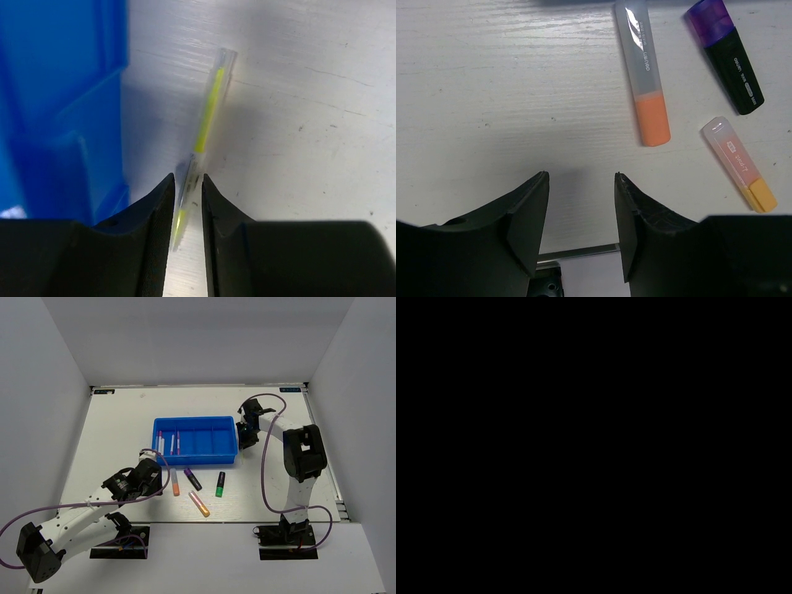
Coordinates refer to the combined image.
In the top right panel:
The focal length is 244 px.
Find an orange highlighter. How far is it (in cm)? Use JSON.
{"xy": [647, 86], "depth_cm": 19.2}
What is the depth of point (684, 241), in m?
0.044
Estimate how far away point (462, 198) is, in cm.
21.4
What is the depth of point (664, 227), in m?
0.068
